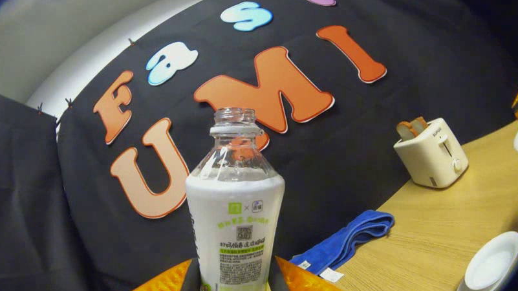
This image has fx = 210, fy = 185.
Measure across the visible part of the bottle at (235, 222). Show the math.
Actual size ≈ 4.6 cm
Opposite edges: (193, 228), (278, 217)
Size in pixels = sqrt((278 - 193)^2 + (228 - 217)^2) = 86 px
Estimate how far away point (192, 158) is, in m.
0.619
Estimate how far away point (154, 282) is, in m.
0.096
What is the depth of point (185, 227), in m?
0.605
